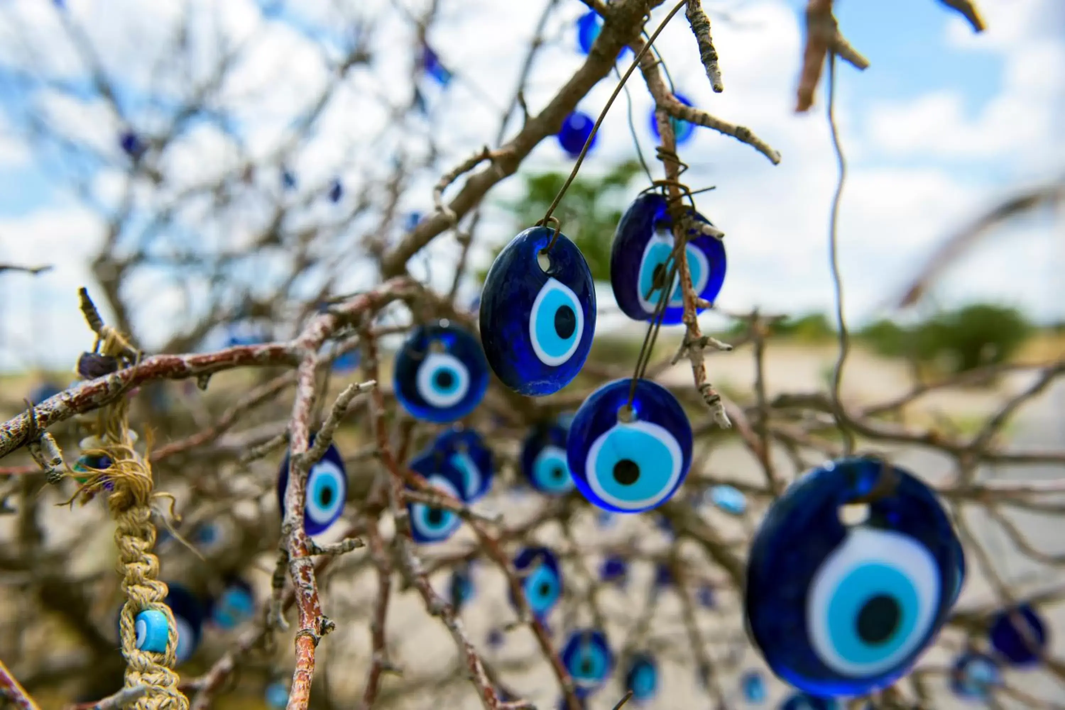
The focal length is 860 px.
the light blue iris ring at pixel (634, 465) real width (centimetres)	3.4
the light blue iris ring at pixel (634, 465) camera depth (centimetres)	31.0
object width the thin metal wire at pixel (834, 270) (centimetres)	0.1
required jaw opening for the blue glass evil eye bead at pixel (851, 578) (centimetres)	6.1
